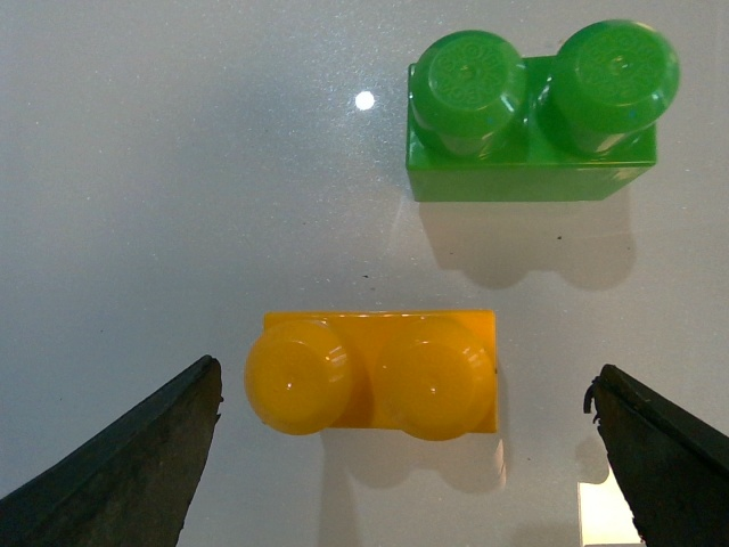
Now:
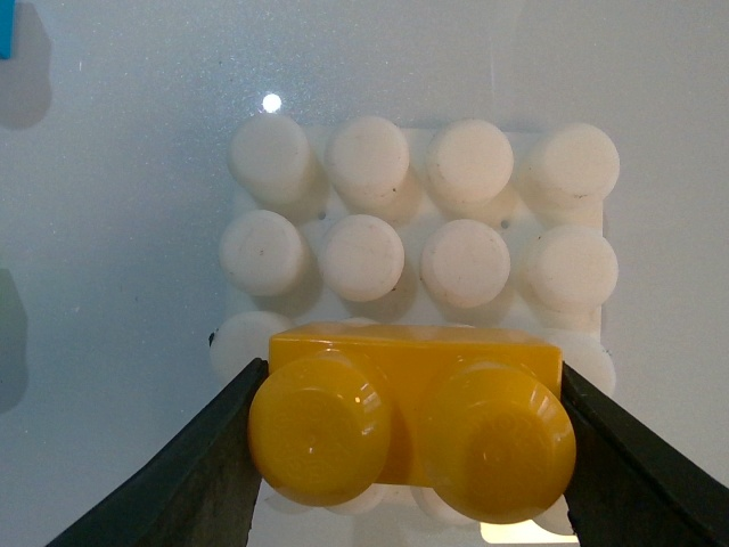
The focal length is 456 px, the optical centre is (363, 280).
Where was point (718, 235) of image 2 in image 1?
out of view
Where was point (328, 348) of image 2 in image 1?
moved
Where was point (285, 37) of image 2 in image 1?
out of view
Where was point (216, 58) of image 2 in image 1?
out of view
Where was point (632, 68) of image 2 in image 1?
out of view
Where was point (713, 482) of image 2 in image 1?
on the gripper
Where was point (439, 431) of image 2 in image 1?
moved
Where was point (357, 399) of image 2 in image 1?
moved
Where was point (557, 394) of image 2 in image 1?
on the gripper
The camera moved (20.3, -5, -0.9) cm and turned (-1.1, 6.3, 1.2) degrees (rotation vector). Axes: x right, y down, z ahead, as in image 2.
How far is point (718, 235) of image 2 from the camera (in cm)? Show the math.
Same point in image 1: out of view, so can't triangulate
Depth by eye ≈ 15.5 cm
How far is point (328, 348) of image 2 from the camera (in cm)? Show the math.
Same point in image 1: it moved, so can't triangulate
Depth by eye ≈ 9.3 cm
